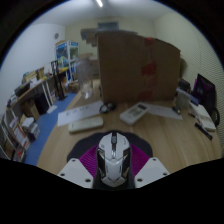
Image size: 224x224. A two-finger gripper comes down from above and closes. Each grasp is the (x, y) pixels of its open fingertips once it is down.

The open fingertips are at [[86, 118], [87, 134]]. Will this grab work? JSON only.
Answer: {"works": true}

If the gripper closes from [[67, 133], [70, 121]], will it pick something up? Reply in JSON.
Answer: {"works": false, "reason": "off_balance"}

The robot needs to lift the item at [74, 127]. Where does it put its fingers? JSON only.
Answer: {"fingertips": [[83, 135], [89, 117]]}

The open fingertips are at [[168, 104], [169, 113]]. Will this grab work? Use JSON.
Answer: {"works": false, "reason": "misses"}

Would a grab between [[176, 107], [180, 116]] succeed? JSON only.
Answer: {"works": true}

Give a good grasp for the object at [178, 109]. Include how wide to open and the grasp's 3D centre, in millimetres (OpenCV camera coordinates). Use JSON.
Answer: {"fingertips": [[171, 106], [181, 114]], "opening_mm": 70, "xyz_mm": [298, -6, 327]}

